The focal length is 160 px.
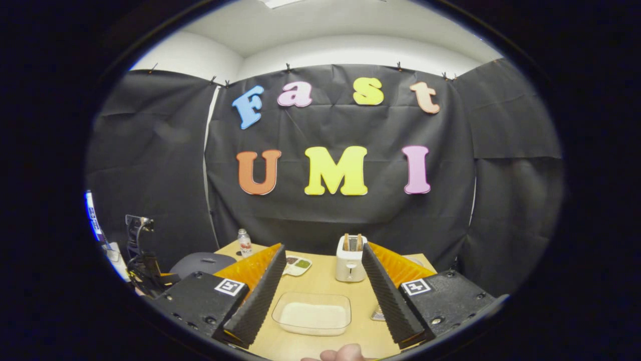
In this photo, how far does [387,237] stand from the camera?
0.825 metres

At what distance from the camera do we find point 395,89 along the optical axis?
2.760 ft

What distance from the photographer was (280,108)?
35.93 inches

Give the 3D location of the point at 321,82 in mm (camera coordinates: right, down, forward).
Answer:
(-6, -761, 883)

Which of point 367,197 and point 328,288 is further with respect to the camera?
point 367,197

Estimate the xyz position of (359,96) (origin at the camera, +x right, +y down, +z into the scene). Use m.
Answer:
(0.234, -0.630, 0.868)

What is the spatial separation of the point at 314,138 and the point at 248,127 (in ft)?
1.494

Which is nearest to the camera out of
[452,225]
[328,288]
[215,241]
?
[328,288]

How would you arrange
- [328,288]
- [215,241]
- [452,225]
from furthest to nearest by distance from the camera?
[215,241], [452,225], [328,288]

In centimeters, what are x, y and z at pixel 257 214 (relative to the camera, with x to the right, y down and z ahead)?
(-41.0, 22.4, 93.2)

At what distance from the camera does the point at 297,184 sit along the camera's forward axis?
3.008 feet

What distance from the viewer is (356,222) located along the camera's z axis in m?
0.857

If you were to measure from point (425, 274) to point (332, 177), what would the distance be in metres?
0.834

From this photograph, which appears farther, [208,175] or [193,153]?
[208,175]

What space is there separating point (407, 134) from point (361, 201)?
538mm

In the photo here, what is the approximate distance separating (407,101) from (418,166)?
51.0cm

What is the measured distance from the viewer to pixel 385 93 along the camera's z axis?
849 mm

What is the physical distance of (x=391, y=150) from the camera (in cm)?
85.0

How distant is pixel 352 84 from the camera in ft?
2.858

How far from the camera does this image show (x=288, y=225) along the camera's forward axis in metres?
0.911

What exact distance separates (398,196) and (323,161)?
0.485 metres

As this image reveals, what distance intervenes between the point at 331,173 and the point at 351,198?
0.193 meters

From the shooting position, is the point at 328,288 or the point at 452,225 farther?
the point at 452,225
